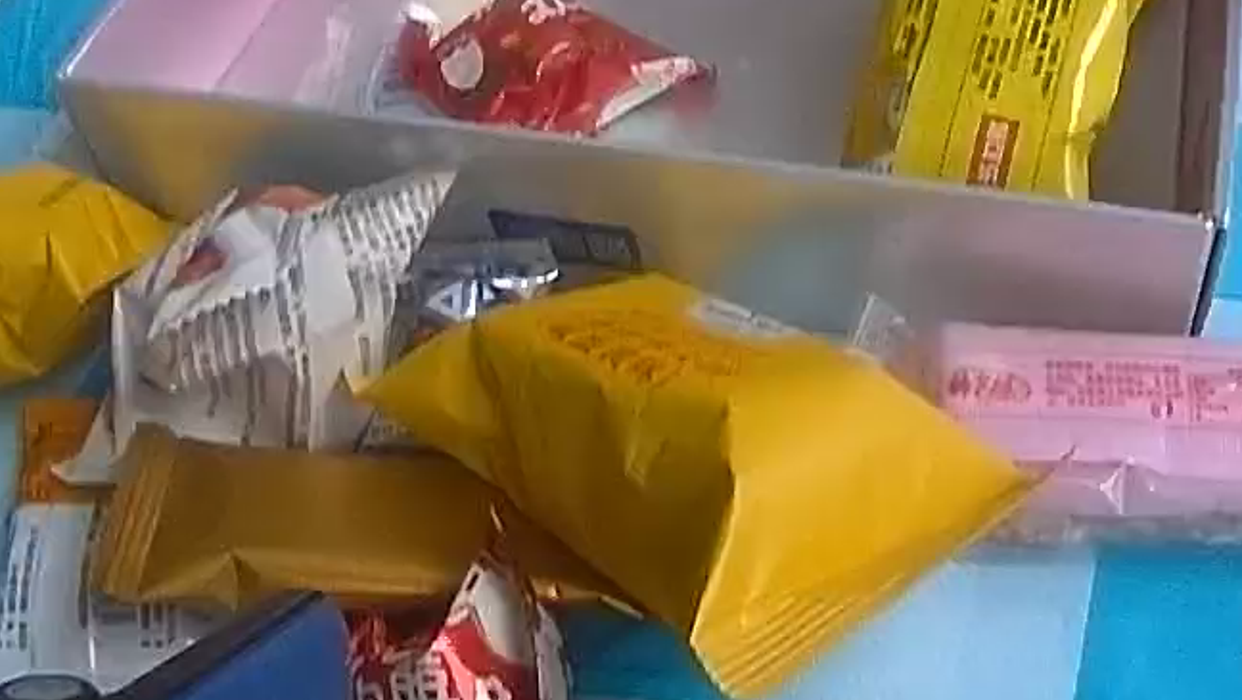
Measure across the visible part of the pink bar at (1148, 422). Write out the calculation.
Physical size ≈ 3.6 cm
Endpoints: (1147, 537), (1149, 338)
Size in the image = sqrt((1149 - 1147)^2 + (537 - 338)^2) = 199 px
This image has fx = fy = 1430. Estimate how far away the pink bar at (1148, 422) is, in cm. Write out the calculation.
Depth = focal length * physical size / size in the image = 1430 * 3.6 / 199 = 25.9 cm
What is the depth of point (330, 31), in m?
0.328
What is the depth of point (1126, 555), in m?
0.252
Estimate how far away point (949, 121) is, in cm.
27.9
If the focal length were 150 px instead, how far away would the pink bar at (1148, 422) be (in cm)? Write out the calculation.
Depth = focal length * physical size / size in the image = 150 * 3.6 / 199 = 2.7 cm
